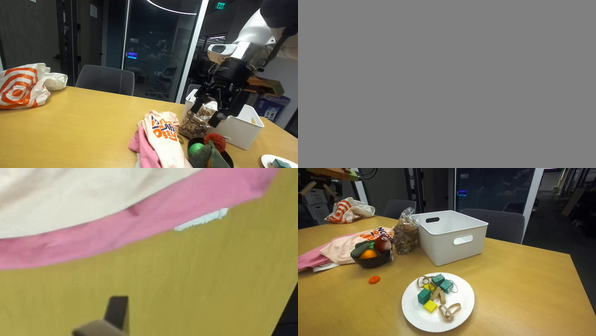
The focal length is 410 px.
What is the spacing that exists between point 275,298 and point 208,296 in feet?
0.345

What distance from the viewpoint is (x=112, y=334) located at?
115mm

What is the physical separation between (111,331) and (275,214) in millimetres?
398

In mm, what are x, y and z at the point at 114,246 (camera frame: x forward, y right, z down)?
(393, -33, -5)

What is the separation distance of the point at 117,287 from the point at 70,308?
0.067 m

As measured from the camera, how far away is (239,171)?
1.216 ft

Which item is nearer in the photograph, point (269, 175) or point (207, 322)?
point (269, 175)

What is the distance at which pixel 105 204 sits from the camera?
0.340m

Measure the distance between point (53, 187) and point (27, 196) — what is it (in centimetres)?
2.2

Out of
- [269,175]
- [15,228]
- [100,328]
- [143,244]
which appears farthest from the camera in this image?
[143,244]

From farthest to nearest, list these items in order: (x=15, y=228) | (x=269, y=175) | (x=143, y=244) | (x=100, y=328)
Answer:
(x=143, y=244) → (x=269, y=175) → (x=15, y=228) → (x=100, y=328)

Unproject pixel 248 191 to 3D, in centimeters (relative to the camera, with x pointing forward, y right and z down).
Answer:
(38.4, 9.5, -5.7)

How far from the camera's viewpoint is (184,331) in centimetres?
59.8

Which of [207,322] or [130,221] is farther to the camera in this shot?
[207,322]

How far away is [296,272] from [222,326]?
136mm

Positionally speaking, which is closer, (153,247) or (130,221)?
(130,221)

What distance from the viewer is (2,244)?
1.211ft

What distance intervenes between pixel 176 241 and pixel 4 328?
24.9 centimetres

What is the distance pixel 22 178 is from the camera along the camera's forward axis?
1.059 ft

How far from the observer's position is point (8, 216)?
334 millimetres

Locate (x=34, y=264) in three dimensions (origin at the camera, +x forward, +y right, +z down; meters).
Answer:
(0.377, -0.105, 0.011)

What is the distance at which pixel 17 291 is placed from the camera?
489 mm

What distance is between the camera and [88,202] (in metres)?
0.337
